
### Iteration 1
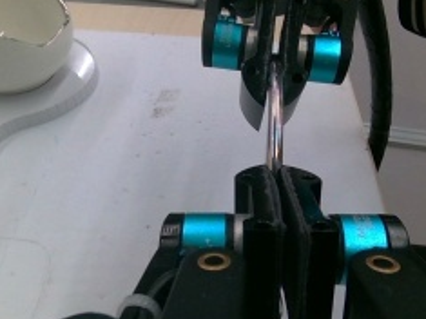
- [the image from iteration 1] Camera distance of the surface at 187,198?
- About 339 millimetres

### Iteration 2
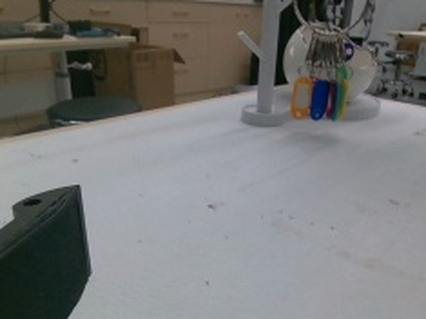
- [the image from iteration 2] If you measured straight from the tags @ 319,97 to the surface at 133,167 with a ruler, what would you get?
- About 266 millimetres
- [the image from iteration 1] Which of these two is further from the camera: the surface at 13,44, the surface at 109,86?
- The surface at 109,86
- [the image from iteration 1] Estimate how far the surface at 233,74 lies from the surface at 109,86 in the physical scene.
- About 141 millimetres
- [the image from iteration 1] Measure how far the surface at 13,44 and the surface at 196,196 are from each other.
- About 208 millimetres
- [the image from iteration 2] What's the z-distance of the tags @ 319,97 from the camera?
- About 502 millimetres
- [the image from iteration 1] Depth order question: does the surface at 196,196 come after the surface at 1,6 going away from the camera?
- No
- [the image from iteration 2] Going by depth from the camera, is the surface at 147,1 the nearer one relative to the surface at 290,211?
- No
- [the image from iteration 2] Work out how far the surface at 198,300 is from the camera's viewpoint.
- About 199 millimetres
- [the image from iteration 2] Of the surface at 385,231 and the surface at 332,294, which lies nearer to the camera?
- The surface at 332,294
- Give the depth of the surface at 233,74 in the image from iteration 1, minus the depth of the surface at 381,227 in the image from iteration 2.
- 199 millimetres
